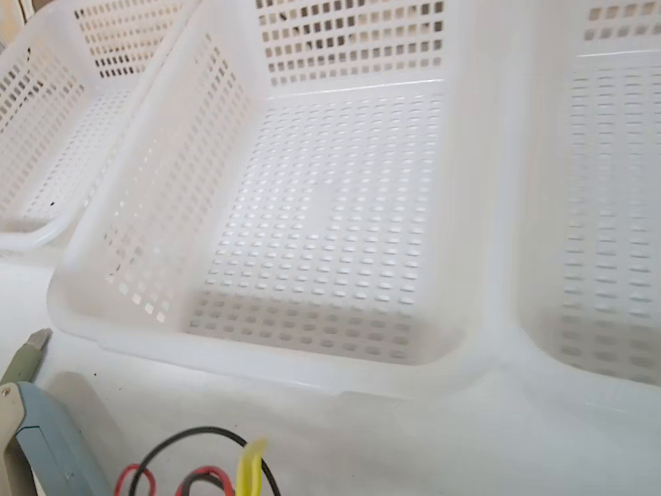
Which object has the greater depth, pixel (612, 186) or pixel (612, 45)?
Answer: Pixel (612, 45)
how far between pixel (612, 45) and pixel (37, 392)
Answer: Approx. 0.511 m
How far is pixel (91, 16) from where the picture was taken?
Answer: Approx. 0.529 m
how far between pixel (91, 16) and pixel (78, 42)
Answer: Approx. 0.044 m
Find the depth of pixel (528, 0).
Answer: Approx. 0.304 m
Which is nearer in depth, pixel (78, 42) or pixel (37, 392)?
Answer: Pixel (37, 392)
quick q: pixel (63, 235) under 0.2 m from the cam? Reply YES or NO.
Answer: NO
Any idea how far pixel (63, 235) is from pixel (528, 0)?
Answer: Approx. 0.333 m
